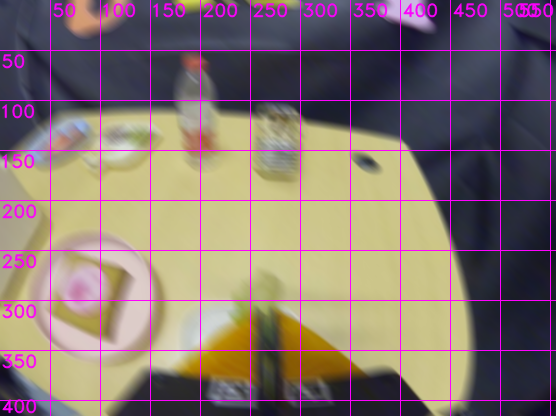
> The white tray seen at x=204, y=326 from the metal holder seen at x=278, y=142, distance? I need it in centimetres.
33.5
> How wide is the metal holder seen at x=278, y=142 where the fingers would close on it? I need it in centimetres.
7.3
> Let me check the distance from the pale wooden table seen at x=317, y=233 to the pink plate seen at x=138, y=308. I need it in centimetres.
27.6
